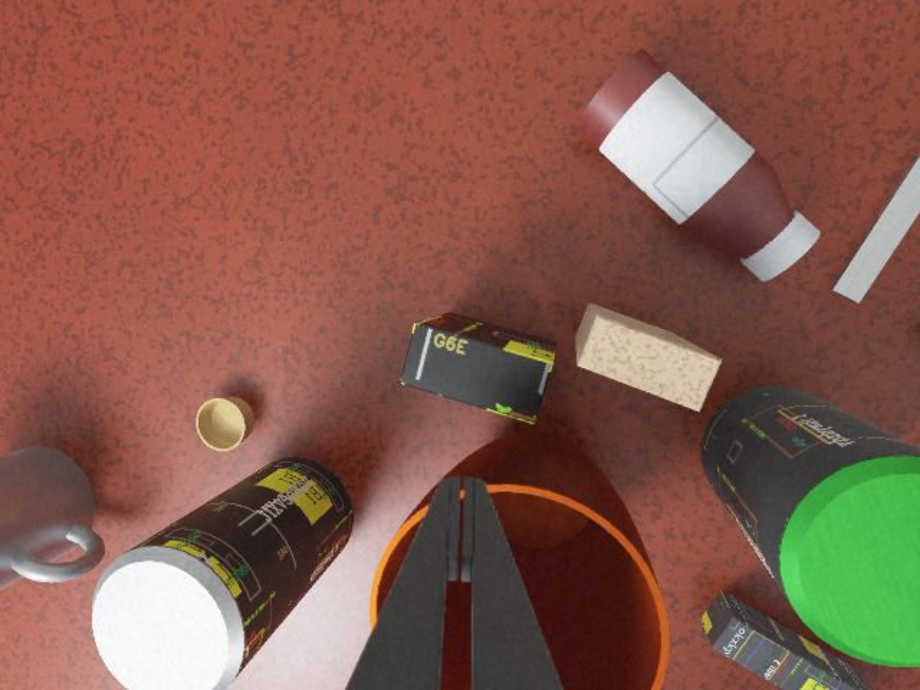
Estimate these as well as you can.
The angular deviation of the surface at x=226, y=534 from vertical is 0°.
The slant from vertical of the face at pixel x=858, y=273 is 90°.
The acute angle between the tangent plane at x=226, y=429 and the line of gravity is 89°.
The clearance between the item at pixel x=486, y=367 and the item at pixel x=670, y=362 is 9 millimeters.
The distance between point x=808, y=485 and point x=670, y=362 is 55 millimeters.
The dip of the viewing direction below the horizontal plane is 77°.
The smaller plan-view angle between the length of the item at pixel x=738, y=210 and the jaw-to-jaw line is 41°.
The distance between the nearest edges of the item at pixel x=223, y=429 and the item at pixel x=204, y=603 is 18 millimeters.
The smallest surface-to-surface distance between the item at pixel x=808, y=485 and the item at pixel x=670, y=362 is 34 millimeters.
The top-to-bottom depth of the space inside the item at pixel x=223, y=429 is 10 millimeters.
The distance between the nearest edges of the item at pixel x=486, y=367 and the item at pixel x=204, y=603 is 89 millimeters.
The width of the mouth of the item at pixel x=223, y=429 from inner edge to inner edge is 28 millimeters.
